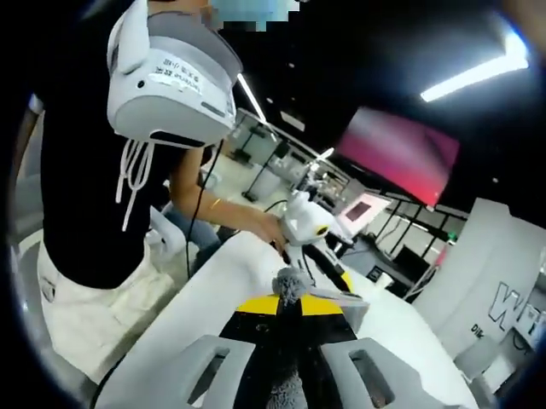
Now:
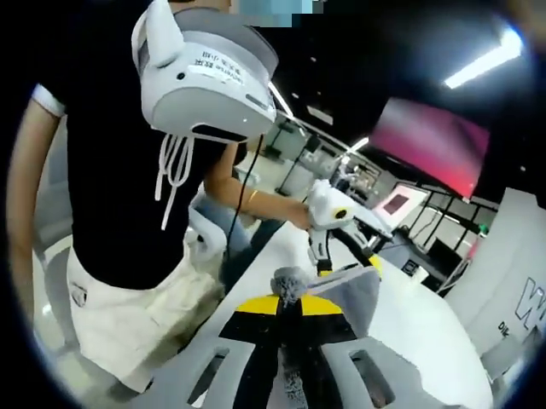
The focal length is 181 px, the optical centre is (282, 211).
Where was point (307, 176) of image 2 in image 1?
[275, 181]
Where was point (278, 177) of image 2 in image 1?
[246, 181]
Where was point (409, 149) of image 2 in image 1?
[374, 158]
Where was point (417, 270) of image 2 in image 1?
[381, 276]
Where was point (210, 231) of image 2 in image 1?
[171, 233]
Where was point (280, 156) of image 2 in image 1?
[249, 160]
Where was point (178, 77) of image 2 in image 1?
[138, 85]
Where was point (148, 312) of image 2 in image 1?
[111, 310]
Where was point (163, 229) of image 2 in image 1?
[124, 230]
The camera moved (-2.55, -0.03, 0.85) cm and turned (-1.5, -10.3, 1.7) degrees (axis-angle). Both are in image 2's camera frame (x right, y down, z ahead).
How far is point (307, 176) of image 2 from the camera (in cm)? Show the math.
Match in image 1: (275, 181)
Lens distortion: small
Without the rotation = (275, 181) rotated by (1.5, 10.3, -1.7) degrees = (307, 176)
Disparity in x = 307 - 307 = 0 px, too small to triangulate
Depth by eye ≈ 414.1 cm
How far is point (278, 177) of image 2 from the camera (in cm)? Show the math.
Match in image 1: (246, 181)
Lens distortion: small
Without the rotation = (246, 181) rotated by (1.5, 10.3, -1.7) degrees = (278, 177)
Disparity in x = 278 - 278 = 0 px, too small to triangulate
Depth by eye ≈ 479.5 cm
